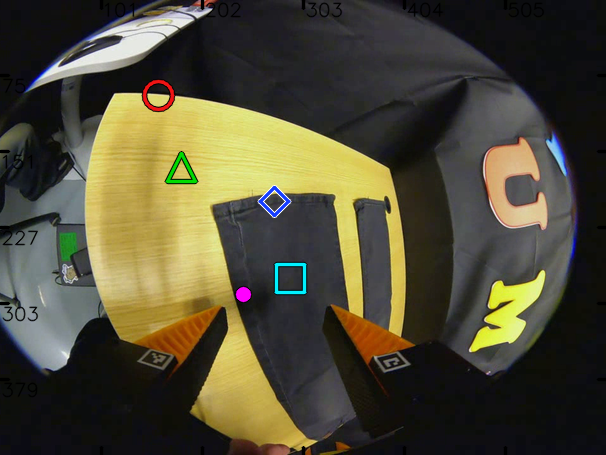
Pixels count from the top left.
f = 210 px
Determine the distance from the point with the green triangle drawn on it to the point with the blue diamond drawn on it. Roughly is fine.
109 millimeters
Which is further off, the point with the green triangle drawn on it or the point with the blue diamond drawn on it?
the point with the blue diamond drawn on it
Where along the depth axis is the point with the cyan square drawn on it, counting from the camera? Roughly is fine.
224 millimeters
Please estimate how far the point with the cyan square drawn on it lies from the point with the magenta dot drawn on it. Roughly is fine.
64 millimeters
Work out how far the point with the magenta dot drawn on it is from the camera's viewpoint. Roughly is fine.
176 millimeters
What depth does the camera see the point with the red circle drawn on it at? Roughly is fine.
123 millimeters
